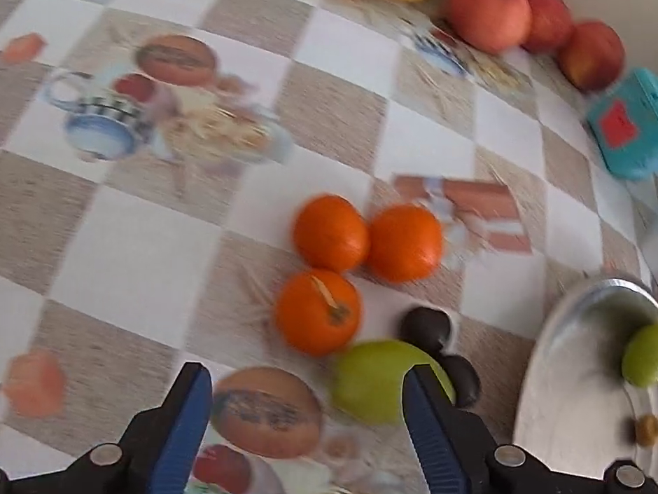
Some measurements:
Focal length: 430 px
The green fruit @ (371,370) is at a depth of 165 millimeters.
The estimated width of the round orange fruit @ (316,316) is 35 millimeters.
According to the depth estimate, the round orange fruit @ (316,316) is 168 millimeters from the camera.
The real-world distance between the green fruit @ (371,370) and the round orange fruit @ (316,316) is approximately 31 millimeters.
